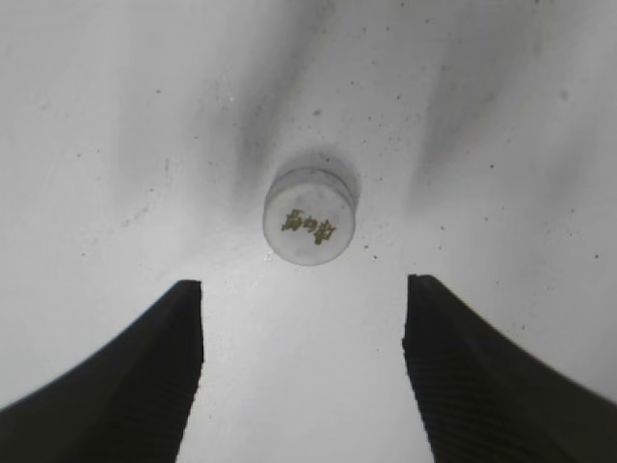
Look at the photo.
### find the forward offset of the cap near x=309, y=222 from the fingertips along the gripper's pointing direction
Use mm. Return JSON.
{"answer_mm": 35}

